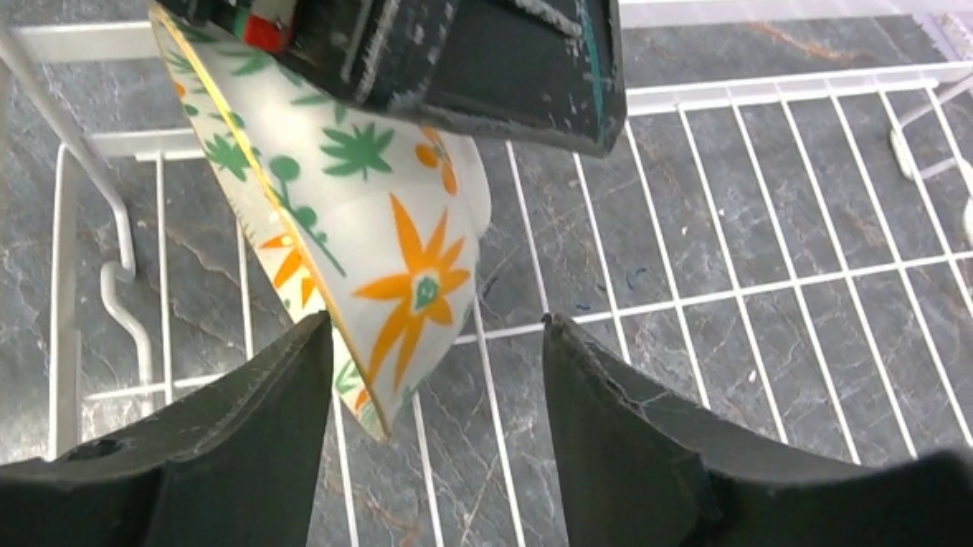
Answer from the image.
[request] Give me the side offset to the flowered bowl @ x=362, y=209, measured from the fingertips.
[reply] About 14 millimetres to the left.
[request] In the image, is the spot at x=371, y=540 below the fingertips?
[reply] Yes.
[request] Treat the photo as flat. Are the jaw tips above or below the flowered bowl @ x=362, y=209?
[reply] In the photo, the jaw tips are below the flowered bowl @ x=362, y=209.
